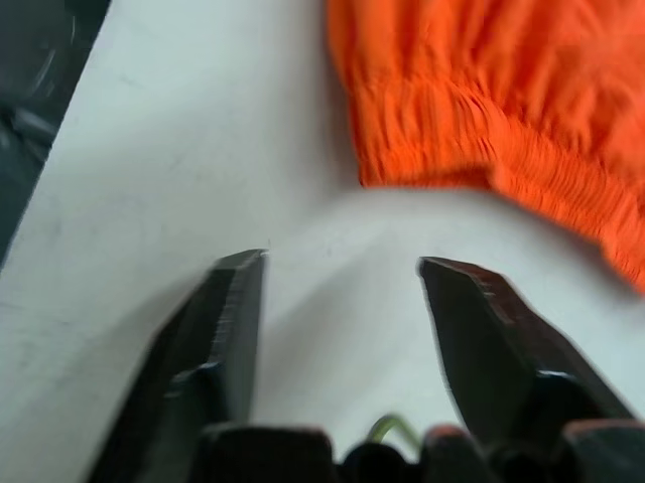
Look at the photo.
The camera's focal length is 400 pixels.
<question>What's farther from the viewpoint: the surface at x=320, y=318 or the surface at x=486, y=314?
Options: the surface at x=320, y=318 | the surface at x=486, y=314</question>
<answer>the surface at x=320, y=318</answer>
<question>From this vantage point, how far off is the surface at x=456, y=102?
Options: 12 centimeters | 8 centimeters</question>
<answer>12 centimeters</answer>
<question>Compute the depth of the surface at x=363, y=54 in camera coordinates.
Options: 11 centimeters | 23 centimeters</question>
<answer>11 centimeters</answer>
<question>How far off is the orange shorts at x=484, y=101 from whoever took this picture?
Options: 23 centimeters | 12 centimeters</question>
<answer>12 centimeters</answer>
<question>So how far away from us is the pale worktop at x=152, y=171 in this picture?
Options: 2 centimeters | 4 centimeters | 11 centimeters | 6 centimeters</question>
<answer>11 centimeters</answer>
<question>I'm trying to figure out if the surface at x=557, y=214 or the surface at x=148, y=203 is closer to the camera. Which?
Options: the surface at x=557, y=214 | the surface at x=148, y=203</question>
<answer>the surface at x=148, y=203</answer>
